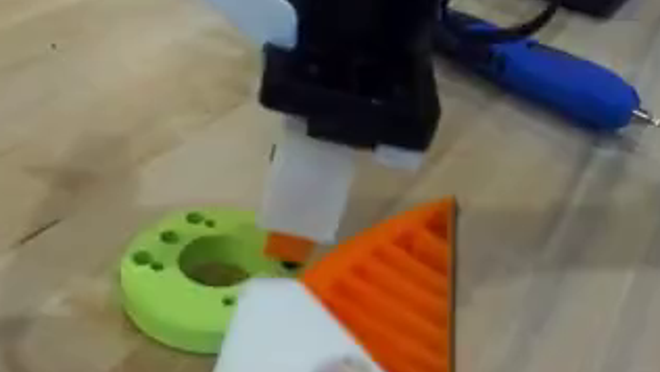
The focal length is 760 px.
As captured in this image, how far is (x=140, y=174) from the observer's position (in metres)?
0.458

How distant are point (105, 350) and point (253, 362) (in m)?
0.212

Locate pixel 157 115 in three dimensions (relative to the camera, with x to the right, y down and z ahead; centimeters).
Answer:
(-10.9, -4.5, 51.2)

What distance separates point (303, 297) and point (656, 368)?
0.275 m

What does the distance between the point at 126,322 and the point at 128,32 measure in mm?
297

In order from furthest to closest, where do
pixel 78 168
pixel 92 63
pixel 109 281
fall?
pixel 92 63
pixel 78 168
pixel 109 281

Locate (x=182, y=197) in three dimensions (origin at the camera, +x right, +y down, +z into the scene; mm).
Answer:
(-82, 7, 446)

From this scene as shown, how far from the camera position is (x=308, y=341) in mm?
166

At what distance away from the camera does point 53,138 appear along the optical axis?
477 mm

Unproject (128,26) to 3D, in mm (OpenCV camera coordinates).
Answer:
(-151, -122, 607)

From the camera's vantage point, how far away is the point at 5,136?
1.555 ft

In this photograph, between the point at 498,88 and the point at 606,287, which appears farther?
the point at 498,88

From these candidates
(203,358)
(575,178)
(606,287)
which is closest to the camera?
(203,358)

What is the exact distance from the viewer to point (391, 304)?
175mm

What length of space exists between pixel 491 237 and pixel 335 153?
18.7 centimetres

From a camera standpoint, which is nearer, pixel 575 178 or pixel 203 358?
pixel 203 358

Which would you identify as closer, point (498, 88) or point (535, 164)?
point (535, 164)

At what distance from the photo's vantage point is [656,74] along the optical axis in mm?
668

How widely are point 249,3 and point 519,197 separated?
27.1 centimetres

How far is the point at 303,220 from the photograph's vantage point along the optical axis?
1.015 ft

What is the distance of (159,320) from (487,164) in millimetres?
257

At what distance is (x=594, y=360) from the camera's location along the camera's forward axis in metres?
0.375

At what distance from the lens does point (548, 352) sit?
14.88 inches
